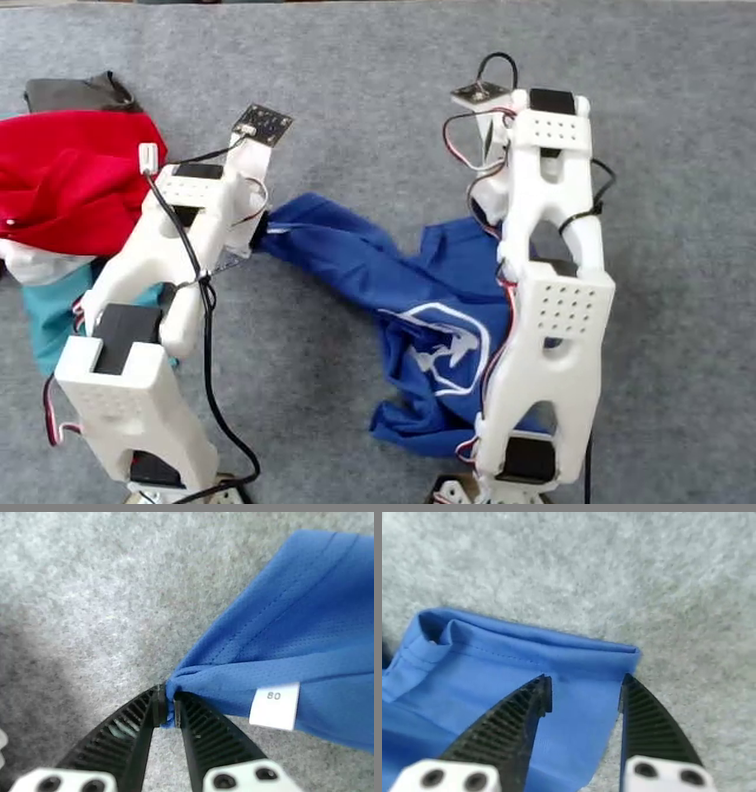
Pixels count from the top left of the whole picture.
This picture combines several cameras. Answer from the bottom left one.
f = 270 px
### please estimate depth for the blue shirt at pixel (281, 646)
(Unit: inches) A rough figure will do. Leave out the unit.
4

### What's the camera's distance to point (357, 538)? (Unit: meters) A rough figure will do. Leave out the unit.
0.09

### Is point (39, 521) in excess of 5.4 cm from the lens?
yep

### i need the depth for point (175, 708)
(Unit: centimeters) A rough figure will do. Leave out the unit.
12

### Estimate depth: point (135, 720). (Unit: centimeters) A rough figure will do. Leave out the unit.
10

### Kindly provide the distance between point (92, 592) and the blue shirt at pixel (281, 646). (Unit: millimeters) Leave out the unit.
81

